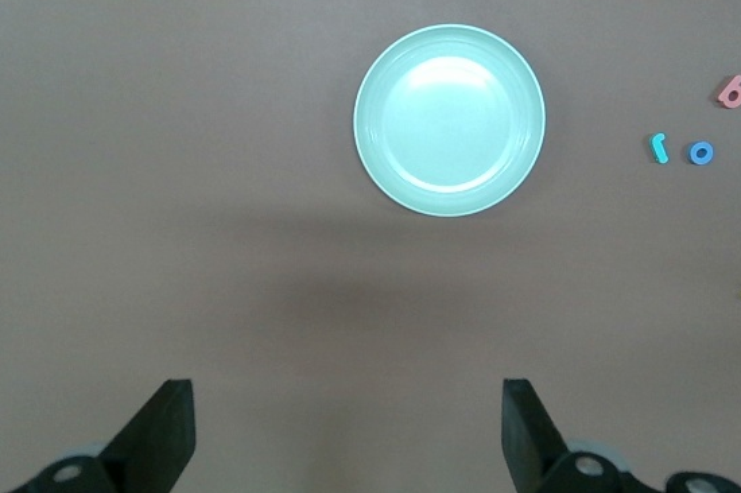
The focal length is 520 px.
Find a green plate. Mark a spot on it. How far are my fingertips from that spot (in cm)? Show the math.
Where the fingertips would meet: at (350, 390), depth ≈ 16.4 cm
Green plate: at (449, 105), depth ≈ 55.6 cm
Ahead = object depth - fingertip depth = 55.6 - 16.4 = 39.2 cm
Right of the fingertips ≈ 8.1 cm
Down from the fingertips ≈ -15.5 cm
Total distance = √(ahead² + right² + down²) = √(39.2² + 8.1² + (-15.5)²) = 42.9 cm
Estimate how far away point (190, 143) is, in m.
0.569
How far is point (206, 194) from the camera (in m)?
0.578
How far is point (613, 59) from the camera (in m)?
0.553
